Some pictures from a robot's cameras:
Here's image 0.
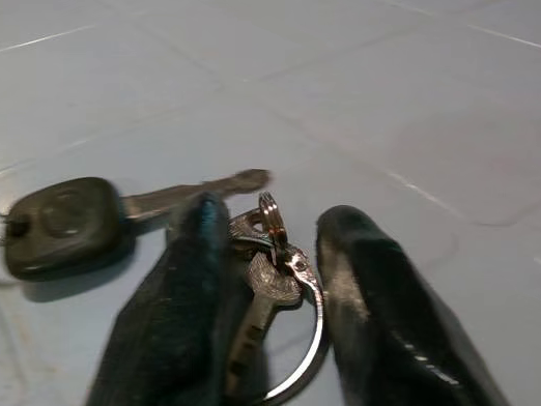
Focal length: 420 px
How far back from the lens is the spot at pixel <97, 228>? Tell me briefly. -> Roughly 11.7cm from the viewpoint.
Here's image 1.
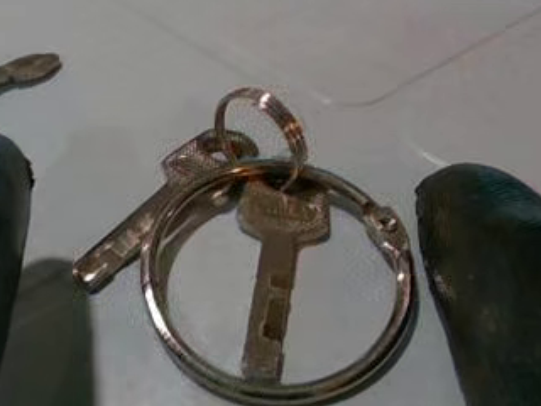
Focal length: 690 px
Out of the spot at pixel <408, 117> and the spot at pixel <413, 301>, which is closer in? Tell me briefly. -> Should be the spot at pixel <413, 301>.
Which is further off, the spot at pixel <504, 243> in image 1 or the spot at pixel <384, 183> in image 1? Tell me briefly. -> The farther one is the spot at pixel <384, 183> in image 1.
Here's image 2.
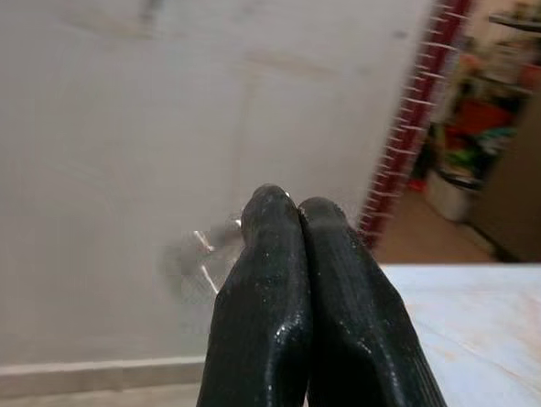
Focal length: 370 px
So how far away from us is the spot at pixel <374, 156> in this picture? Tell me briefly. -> The spot at pixel <374, 156> sits about 80.7cm away.
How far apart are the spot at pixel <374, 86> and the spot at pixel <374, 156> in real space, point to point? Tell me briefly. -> Roughly 14.6cm in a straight line.
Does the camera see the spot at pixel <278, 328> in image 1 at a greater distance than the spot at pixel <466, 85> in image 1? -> no
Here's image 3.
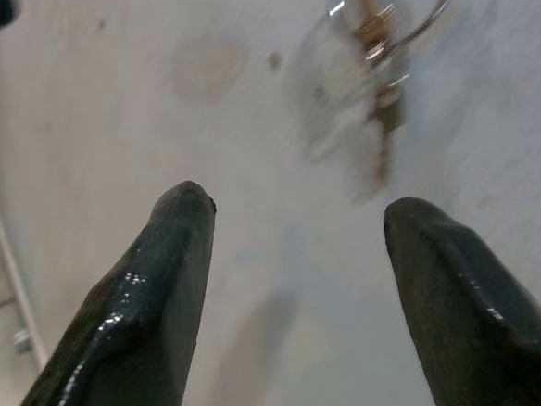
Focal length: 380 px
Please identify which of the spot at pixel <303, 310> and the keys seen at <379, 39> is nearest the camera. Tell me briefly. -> The keys seen at <379, 39> is in front.
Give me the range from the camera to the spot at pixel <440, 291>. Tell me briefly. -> Roughly 7.1cm from the viewpoint.
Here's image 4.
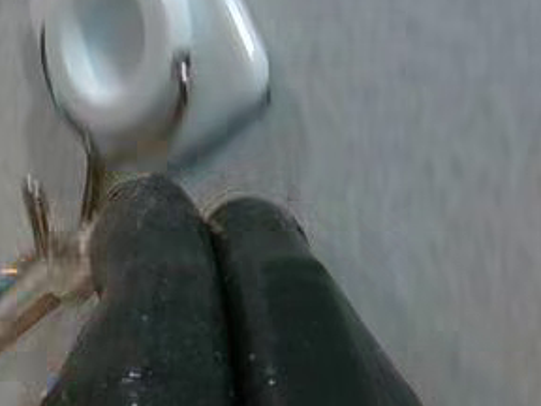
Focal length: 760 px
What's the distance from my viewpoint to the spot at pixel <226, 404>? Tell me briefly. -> 6.4cm or so.
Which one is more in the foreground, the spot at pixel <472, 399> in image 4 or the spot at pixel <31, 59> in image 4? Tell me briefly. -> Going with the spot at pixel <472, 399> in image 4.
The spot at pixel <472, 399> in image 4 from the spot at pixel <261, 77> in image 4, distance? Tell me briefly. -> It's about 5.2cm.
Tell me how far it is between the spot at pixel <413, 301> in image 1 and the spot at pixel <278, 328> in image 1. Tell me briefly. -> About 2.2cm apart.
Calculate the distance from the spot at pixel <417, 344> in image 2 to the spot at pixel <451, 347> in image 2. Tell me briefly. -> I get 22.5cm.
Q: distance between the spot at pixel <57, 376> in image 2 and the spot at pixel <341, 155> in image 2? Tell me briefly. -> Straight line: 82.0cm.
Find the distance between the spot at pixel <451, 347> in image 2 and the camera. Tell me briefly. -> It's roughly 25.2cm from the lens.
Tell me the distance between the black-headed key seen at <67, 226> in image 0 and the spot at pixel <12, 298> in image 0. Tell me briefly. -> It's about 2.5cm.
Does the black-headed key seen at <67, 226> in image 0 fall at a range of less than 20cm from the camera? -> yes
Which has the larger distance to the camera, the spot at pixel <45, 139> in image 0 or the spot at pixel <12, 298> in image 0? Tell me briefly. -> Farther: the spot at pixel <45, 139> in image 0
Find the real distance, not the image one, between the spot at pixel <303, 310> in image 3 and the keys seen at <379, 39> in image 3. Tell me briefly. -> About 14.3cm apart.
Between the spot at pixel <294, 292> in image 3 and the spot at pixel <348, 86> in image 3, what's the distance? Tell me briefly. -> About 11.7cm.
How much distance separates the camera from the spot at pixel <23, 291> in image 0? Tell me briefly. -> Somewhere near 11.6cm.
